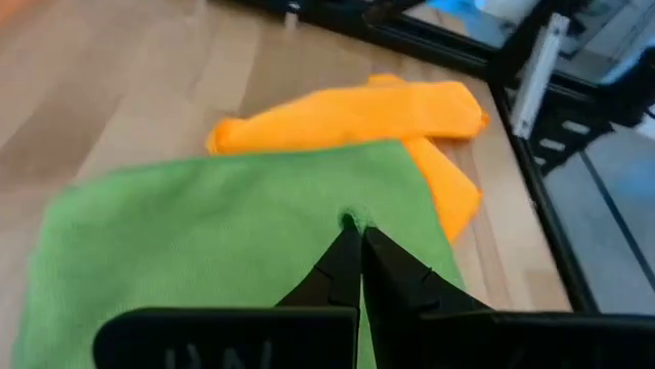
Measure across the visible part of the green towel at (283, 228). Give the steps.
True size ≈ 27.9 cm
Opposite edges: (28, 286), (431, 196)
Size in pixels = √((431 - 28)² + (286 - 196)²) = 413 px
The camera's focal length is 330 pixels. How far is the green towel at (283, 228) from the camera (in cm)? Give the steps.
Depth = focal length × true size / size in pixels = 330 × 27.9 / 413 = 22.3 cm
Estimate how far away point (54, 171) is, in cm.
22.4
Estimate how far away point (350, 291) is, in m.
0.064
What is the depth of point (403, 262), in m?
0.078
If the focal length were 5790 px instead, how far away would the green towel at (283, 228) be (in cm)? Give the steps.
Depth = focal length × true size / size in pixels = 5790 × 27.9 / 413 = 391.1 cm
